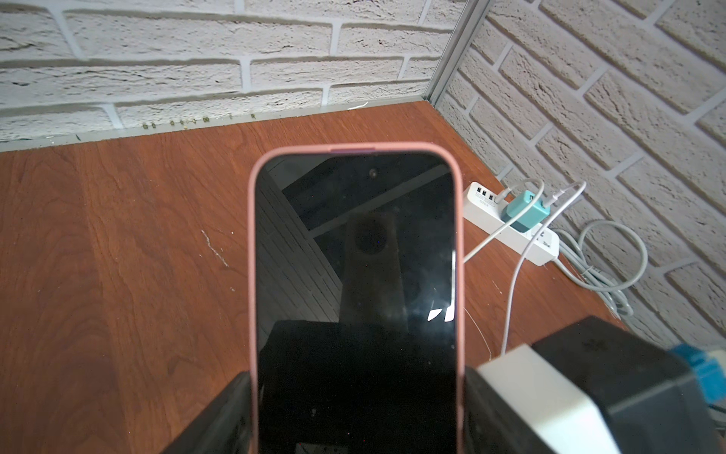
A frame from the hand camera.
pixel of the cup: not found
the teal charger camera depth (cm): 35
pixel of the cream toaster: not in the image
